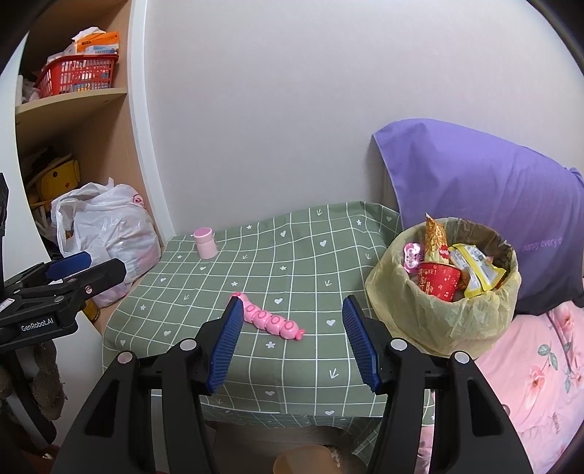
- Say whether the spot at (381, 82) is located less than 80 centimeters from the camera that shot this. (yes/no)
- yes
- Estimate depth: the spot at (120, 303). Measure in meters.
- Estimated at 0.399 meters.
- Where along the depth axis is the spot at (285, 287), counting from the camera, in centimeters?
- Roughly 44.3 centimeters.
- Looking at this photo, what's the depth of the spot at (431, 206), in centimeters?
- Looks like 40.1 centimeters.
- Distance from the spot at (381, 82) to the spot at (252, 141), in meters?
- They're about 0.347 meters apart.
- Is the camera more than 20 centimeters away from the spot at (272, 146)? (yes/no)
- yes
